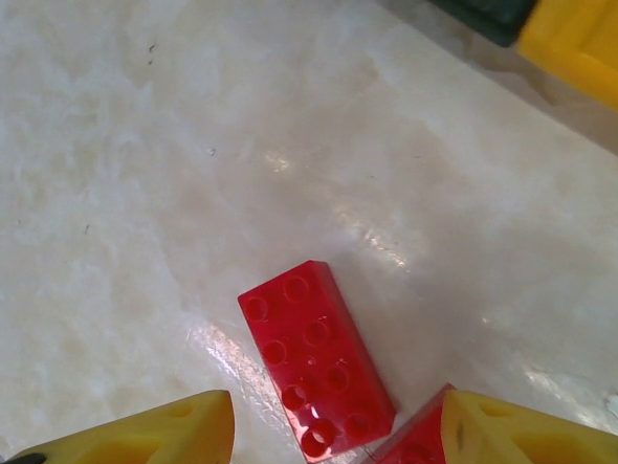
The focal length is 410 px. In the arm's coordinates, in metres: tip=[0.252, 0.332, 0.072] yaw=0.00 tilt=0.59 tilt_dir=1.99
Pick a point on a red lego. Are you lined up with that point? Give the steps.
Red lego: pixel (336, 402)
Spot straight below the gripper: (371, 374)
Error right in the image ≈ -0.011 m
Error up in the image ≈ -0.010 m
Image right, in the arm's axes = (cos(yaw), sin(yaw)) = (cos(0.00), sin(0.00)) = (1.000, 0.000)
Image up, in the arm's axes = (-sin(yaw), cos(yaw)) = (0.000, 1.000)
Move = error right · image right + error up · image up = -0.011 · (1.000, 0.000) + (-0.010) · (0.000, 1.000) = (-0.011, -0.010) m
Goal = tip + move = (0.252, 0.332) + (-0.011, -0.010) = (0.241, 0.322) m
Distance to move = √((-0.011)² + (-0.010)²) = 0.015 m
Lined up (within 0.02 m)? 0.015 < 0.02, so yes
